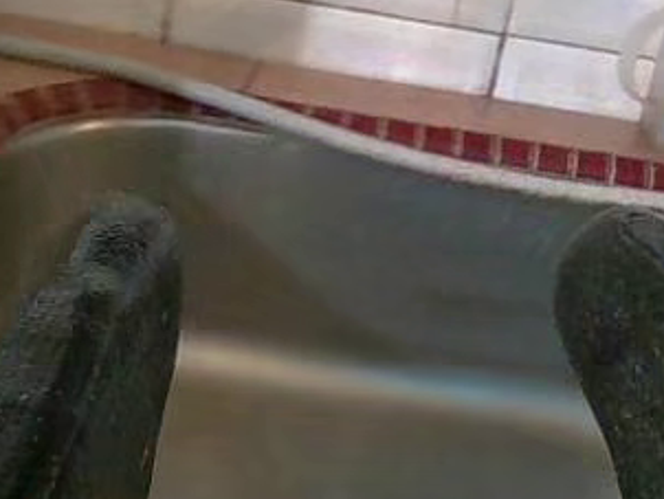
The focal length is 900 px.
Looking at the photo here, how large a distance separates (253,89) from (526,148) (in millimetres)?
145

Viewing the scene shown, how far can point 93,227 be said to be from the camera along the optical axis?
9.0 cm

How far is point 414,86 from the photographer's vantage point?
1.654 feet

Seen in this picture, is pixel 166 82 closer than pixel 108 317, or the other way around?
pixel 108 317

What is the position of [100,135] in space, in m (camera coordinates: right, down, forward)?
(-0.112, -0.055, 0.422)

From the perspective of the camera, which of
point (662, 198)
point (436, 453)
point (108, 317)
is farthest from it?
point (436, 453)

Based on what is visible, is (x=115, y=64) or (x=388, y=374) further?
(x=388, y=374)

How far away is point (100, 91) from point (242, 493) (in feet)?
0.687

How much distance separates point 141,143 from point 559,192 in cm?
20.3

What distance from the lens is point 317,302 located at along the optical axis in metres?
0.480

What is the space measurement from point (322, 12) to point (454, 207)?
0.140 meters

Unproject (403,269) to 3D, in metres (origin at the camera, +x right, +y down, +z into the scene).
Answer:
(0.037, 0.010, 0.467)

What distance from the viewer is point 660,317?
8.5cm

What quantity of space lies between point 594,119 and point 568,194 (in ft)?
0.309

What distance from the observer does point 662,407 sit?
0.083 m

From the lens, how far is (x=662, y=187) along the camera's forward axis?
1.457 ft

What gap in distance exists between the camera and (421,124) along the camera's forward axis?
45.4cm

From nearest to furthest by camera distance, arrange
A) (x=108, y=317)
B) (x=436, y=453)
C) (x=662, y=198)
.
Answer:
(x=108, y=317) < (x=662, y=198) < (x=436, y=453)

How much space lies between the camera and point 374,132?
0.445m

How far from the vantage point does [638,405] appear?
3.45 inches

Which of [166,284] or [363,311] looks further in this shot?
[363,311]

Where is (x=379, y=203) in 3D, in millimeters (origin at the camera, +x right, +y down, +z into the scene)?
(24, -24, 449)

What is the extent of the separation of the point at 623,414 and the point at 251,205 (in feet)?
1.221
